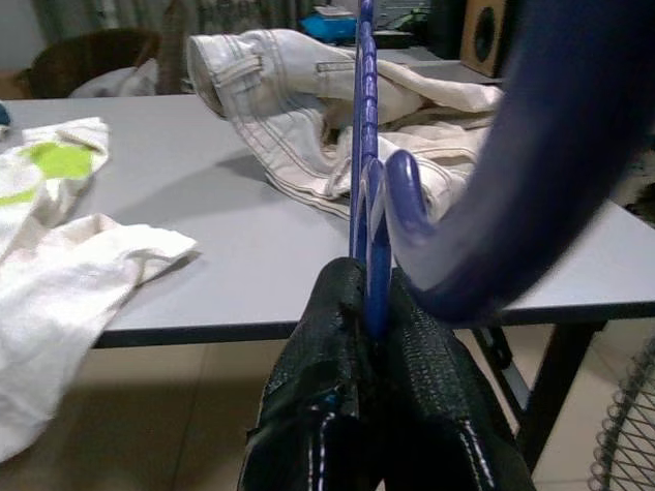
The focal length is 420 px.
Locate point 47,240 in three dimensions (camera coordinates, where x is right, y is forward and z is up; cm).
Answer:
(-21.2, 31.4, 0.4)

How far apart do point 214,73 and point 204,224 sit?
0.438 ft

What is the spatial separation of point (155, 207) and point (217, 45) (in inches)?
6.46

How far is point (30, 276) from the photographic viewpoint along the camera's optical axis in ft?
0.922

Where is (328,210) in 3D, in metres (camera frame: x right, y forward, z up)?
(0.001, 0.390, 0.033)

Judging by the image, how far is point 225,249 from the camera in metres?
0.344

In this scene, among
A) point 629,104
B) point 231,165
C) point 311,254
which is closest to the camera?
point 629,104

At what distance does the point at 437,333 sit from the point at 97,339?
0.263m

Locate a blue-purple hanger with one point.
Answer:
(360,152)

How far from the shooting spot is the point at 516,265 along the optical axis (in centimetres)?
5.7

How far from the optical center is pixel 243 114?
403 millimetres

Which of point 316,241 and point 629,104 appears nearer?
point 629,104

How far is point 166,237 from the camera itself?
31.7cm

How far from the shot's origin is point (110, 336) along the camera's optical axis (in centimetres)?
26.6

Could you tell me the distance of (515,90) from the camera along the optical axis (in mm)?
57

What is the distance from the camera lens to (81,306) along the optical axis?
0.266 meters

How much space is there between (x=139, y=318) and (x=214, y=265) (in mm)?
71

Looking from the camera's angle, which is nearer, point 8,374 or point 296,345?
point 296,345
